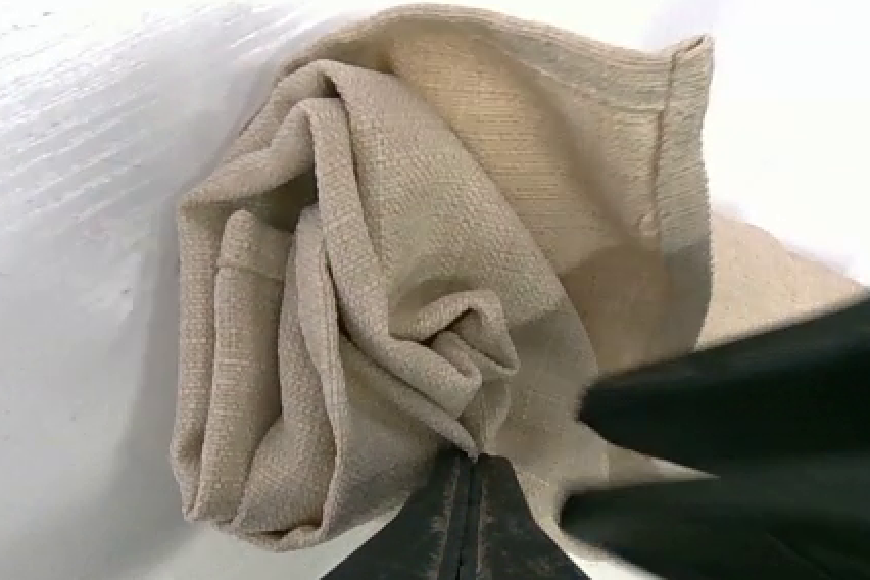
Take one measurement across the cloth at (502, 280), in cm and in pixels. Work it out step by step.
Physical size ≈ 9.7 cm
Edges: (181, 273), (707, 286)
Apparent size = √((707 - 181)² + (286 - 273)²) = 526 px
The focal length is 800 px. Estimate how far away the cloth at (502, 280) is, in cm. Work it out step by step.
Depth = focal length × physical size / apparent size = 800 × 9.7 / 526 = 14.8 cm
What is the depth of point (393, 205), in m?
0.129
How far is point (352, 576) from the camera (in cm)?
8.7
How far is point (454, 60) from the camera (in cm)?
13.3
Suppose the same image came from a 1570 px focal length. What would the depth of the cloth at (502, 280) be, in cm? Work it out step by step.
Depth = focal length × physical size / apparent size = 1570 × 9.7 / 526 = 29.0 cm
